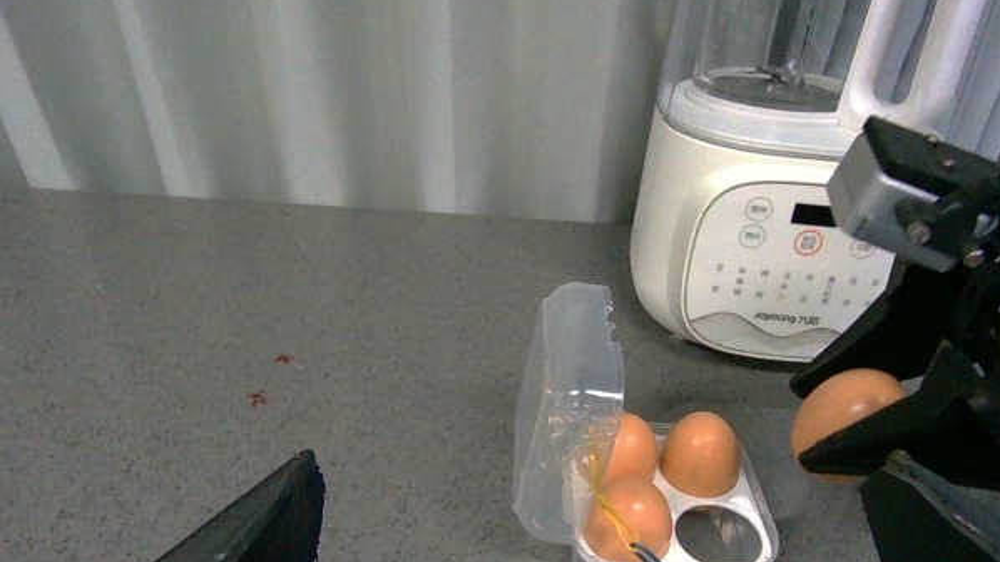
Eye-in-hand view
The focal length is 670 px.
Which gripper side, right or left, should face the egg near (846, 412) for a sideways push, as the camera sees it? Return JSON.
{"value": "right"}
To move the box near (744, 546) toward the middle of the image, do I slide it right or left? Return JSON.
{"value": "left"}
